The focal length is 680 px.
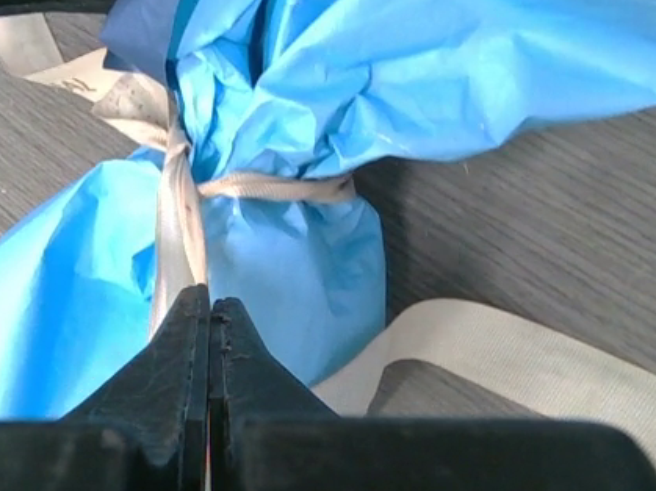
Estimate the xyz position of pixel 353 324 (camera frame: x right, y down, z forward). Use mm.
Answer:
(6, 22, 196)

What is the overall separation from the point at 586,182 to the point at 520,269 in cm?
3.1

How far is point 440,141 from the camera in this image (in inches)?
6.45

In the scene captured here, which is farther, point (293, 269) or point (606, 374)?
point (606, 374)

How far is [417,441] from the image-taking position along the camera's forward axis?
1.40 inches

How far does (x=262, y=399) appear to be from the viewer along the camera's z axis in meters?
0.087

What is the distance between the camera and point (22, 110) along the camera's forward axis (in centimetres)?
28.0

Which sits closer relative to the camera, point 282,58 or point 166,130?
point 282,58

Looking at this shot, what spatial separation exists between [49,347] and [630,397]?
0.162 metres

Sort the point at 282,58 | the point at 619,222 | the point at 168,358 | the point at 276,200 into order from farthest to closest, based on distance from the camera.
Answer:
the point at 619,222 > the point at 276,200 > the point at 282,58 > the point at 168,358

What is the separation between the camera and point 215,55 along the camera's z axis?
15.6cm

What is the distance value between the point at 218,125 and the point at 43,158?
0.151 meters

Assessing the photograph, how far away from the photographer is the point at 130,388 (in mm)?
87

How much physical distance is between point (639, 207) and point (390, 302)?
0.252 ft

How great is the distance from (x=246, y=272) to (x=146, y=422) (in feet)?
0.298

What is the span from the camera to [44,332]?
166 mm

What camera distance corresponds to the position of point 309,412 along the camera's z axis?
3.33 inches

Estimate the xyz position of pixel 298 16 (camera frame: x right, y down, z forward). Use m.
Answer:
(-0.007, -0.053, 0.155)

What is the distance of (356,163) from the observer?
16.9 centimetres

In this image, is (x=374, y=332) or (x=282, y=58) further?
(x=374, y=332)

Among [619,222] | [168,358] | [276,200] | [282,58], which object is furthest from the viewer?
[619,222]

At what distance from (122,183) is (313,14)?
2.52 inches

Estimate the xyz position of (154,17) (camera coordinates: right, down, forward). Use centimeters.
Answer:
(-4.1, -5.3, 15.3)
